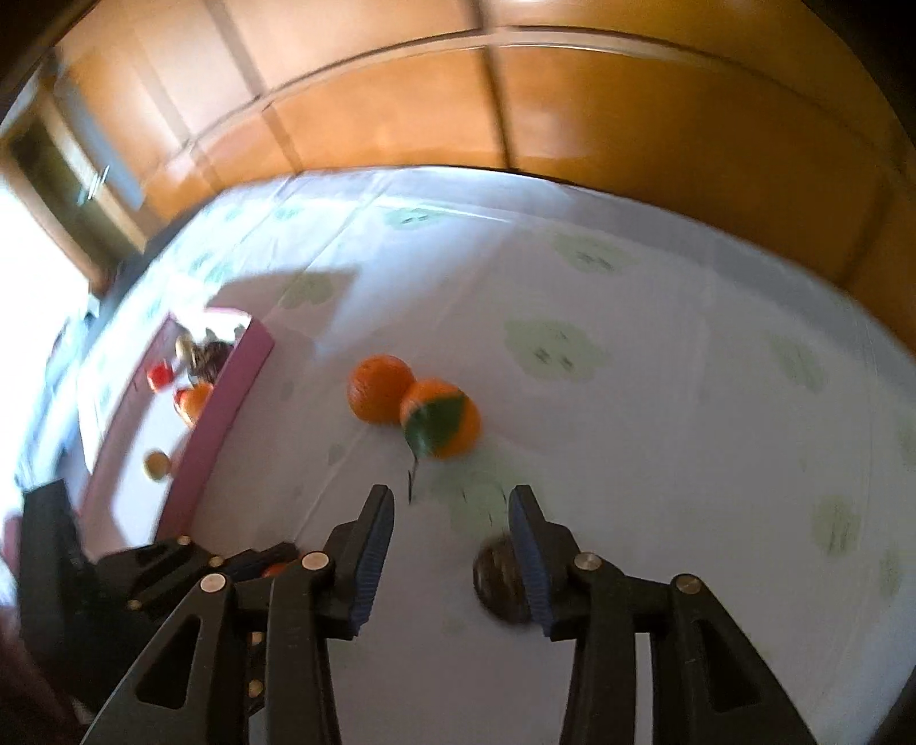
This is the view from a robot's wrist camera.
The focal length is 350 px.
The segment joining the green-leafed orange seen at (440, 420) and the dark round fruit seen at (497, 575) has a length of 7.3 centimeters.
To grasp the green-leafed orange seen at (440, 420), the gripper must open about 3.8 centimeters.
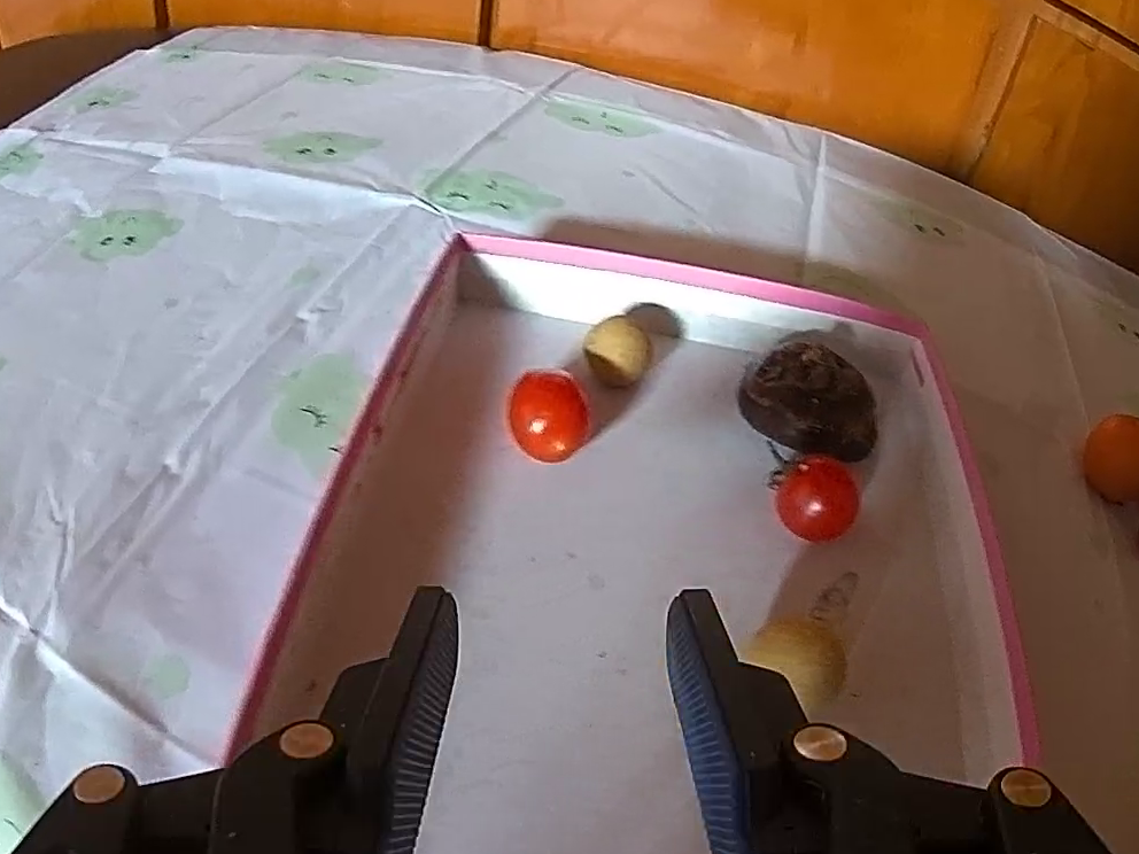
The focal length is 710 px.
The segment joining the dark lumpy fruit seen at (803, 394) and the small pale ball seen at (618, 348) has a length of 6.3 centimeters.
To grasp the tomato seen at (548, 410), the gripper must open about 2.4 centimeters.
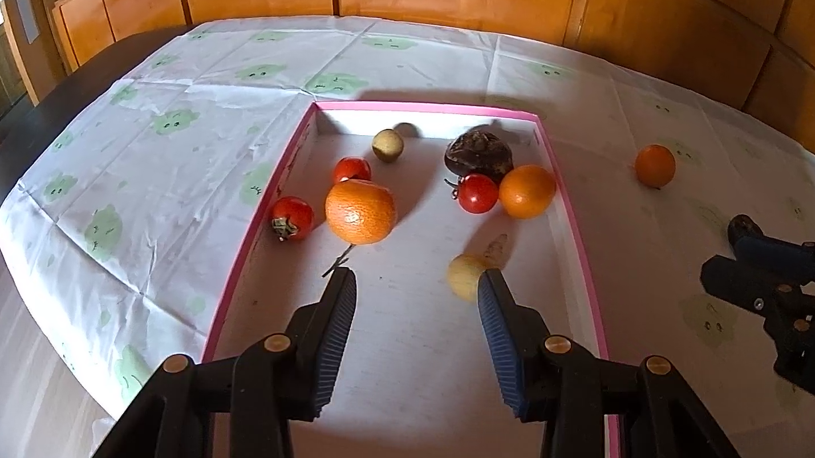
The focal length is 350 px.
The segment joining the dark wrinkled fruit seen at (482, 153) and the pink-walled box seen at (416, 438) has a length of 18.0 centimeters.
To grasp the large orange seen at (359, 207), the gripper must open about 4.0 centimeters.
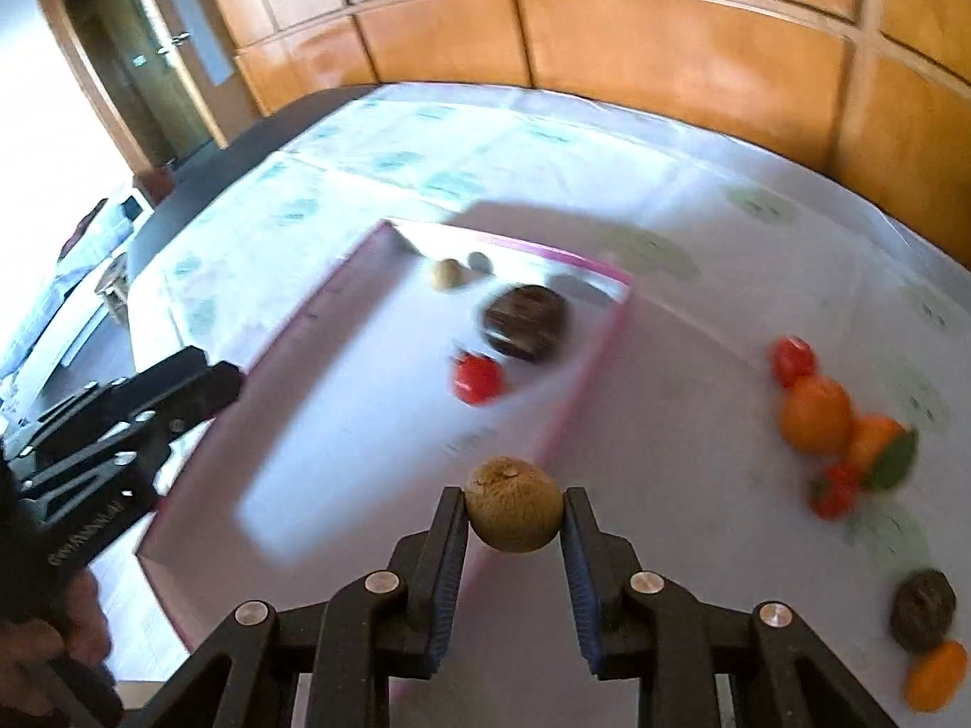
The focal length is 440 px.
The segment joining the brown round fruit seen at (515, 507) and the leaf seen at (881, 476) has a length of 17.7 centimeters.
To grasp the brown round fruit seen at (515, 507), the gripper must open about 2.5 centimeters.
